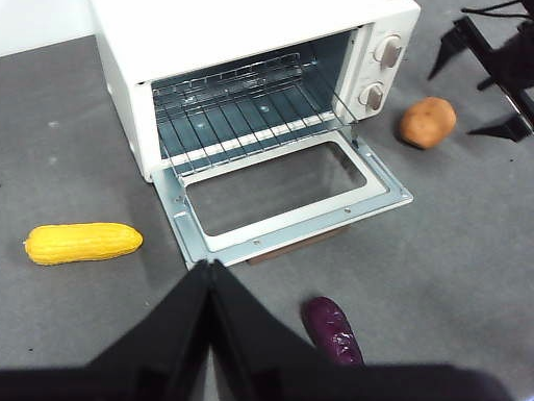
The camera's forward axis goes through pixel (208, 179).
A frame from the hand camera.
Prompt: Report the vector from the camera to the potato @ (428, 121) as three numbers in inches, with axes x right, y up, z backward.
Response: (11.9, 3.2, -25.7)

Prompt: What is the 3D position of the yellow corn cob relative to the camera, given as x, y, z in inches with axes x right, y up, z backward?
Response: (-7.2, -3.0, -21.8)

